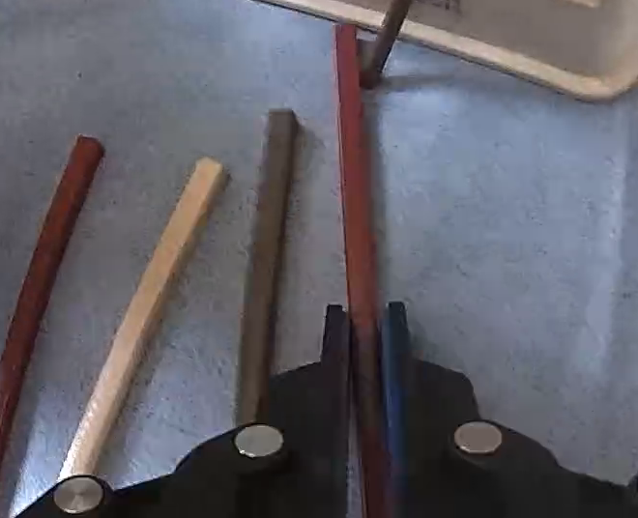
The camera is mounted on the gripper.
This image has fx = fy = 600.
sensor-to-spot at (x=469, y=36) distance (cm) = 15.2
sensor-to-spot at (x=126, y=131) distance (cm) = 16.9
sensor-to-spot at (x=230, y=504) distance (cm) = 7.2
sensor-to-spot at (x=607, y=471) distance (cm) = 11.1
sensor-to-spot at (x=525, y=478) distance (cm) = 7.2
